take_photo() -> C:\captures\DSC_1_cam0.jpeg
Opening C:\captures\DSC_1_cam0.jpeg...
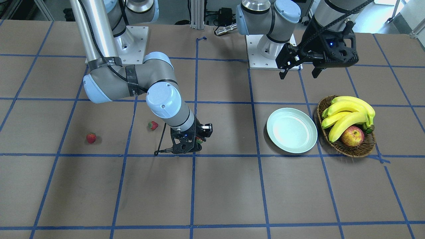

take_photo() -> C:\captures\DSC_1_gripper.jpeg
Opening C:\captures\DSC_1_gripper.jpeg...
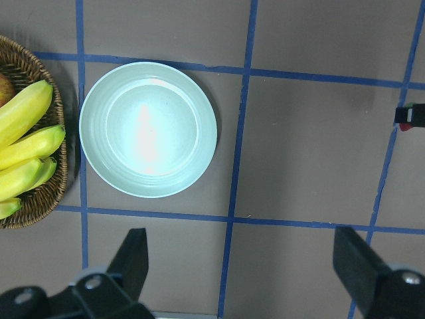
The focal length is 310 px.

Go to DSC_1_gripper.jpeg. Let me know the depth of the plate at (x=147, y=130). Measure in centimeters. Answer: around 46.4 centimetres
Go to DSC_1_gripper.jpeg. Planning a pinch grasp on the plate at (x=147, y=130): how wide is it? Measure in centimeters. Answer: around 19.7 centimetres
